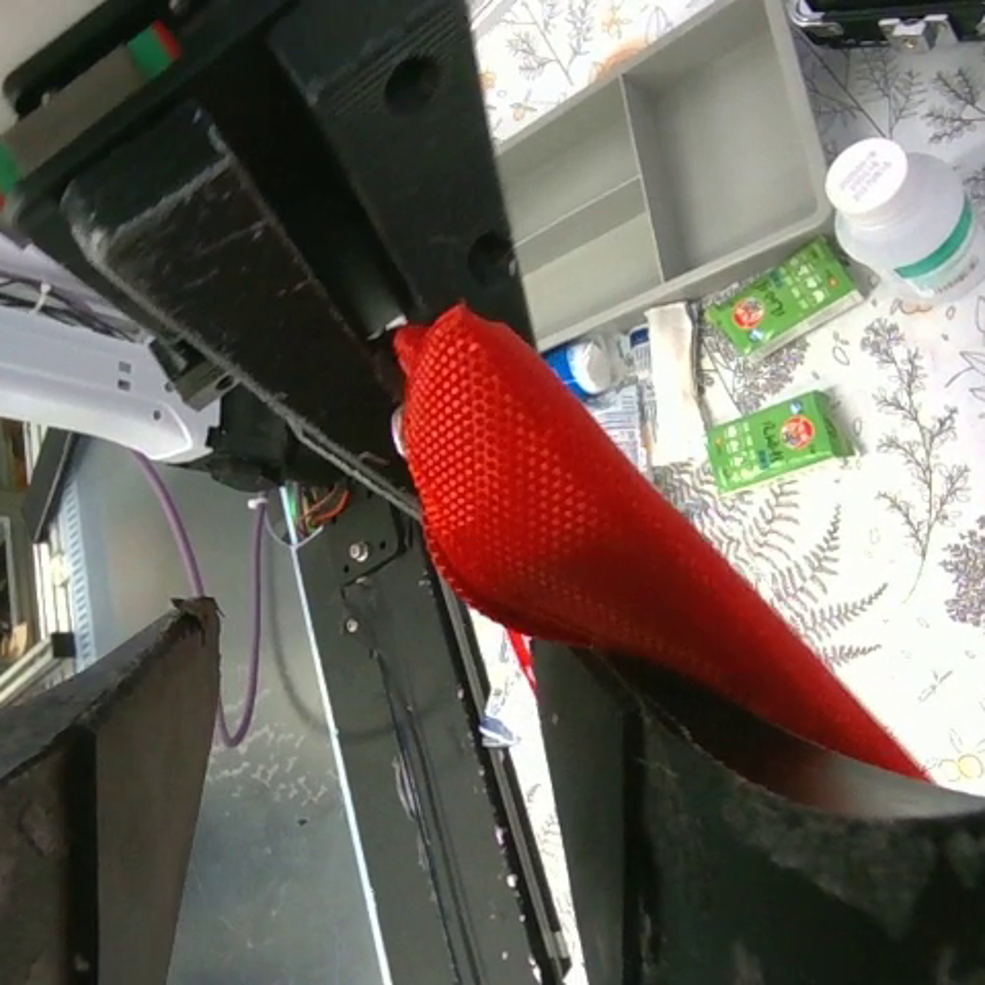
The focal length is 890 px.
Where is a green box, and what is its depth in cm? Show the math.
Location: (799, 296)
Edge pixels: (766, 276), (803, 333)
Size in the image = sqrt((803 - 766)**2 + (333 - 276)**2) = 68 px
Actual size ~ 3.3 cm
Distance = focal length * actual size / size in the image = 890 * 3.3 / 68 = 43.2 cm
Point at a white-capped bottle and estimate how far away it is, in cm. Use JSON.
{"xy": [914, 230], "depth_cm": 34.0}
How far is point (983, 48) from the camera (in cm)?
39.5
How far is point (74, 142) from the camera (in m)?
0.106
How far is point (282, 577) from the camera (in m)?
0.712
